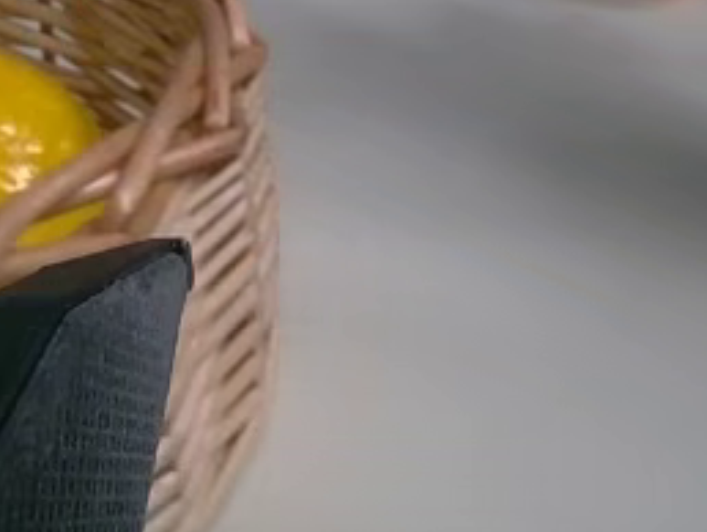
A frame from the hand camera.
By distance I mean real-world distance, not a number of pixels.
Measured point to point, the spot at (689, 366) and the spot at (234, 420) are 11.5 centimeters apart.
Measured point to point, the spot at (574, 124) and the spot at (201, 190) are 21.1 centimeters apart.
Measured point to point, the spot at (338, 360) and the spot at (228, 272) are 7.0 centimeters apart.
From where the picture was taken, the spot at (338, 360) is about 26.9 centimeters away.
